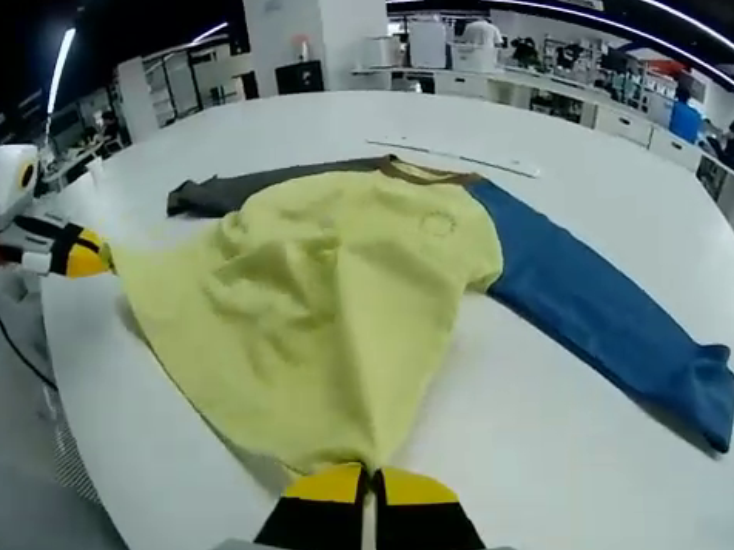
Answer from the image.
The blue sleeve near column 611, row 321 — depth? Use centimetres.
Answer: 20 centimetres
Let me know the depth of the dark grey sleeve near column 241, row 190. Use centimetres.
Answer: 43 centimetres
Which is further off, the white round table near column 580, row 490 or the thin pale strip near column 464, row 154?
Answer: The thin pale strip
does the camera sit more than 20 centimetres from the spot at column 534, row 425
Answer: No
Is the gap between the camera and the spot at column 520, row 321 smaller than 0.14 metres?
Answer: No
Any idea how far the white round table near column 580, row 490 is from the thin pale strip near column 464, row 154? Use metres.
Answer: 0.48 metres
